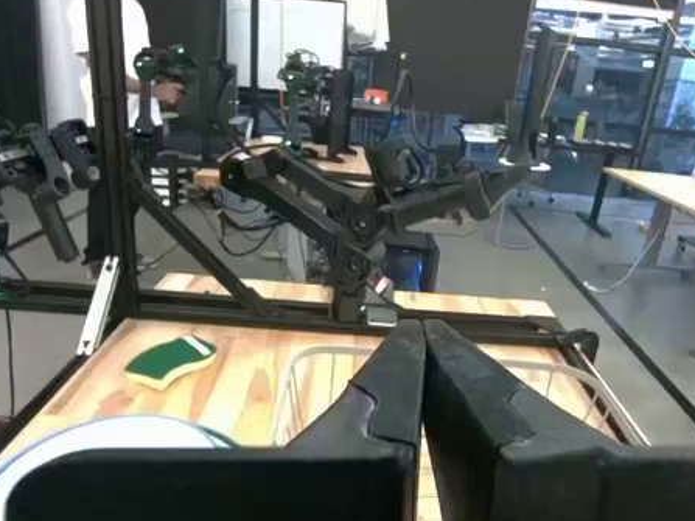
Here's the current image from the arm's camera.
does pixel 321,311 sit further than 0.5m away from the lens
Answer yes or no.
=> yes
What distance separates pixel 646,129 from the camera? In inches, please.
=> 149.7
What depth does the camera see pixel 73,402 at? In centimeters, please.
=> 65.2
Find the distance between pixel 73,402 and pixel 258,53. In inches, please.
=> 126.3
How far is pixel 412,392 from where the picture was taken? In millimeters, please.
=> 72
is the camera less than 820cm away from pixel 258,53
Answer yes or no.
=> yes
